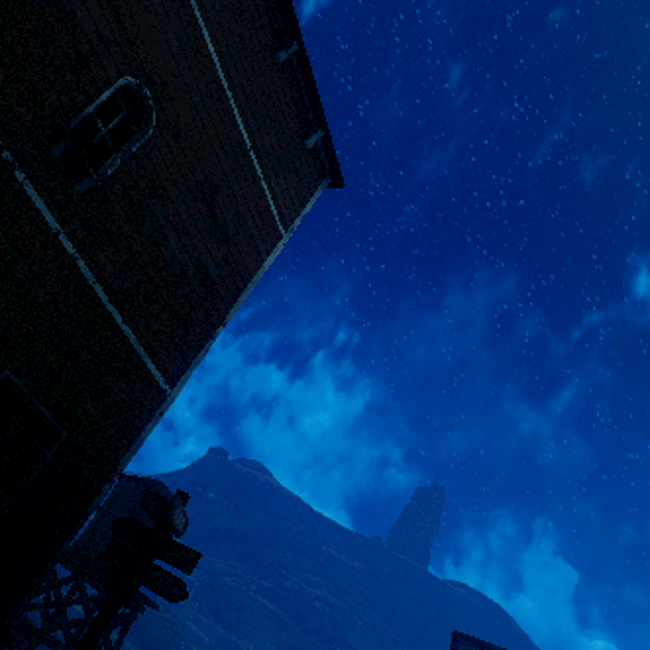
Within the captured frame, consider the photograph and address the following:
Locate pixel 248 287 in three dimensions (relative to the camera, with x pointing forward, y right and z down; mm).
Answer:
(11450, -1469, -707)

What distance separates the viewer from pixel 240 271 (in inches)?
440

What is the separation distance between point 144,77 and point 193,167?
157 cm

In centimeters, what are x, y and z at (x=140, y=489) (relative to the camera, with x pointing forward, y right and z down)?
(1965, -602, 526)

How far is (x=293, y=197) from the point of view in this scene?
12338mm

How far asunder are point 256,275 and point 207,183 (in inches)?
84.7

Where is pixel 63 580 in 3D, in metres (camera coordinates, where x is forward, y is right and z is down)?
(17.68, -7.72, 7.44)

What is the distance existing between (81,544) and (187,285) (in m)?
12.5

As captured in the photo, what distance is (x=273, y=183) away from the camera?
38.4 ft

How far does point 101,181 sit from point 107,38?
183cm

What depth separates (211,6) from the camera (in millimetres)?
9550

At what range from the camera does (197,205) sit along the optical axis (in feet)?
32.6

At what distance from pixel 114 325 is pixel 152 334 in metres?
0.80

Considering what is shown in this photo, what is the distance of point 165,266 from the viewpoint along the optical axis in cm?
952

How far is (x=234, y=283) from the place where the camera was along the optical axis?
11115mm

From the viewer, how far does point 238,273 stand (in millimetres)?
11177

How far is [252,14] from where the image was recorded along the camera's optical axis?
10.4 m
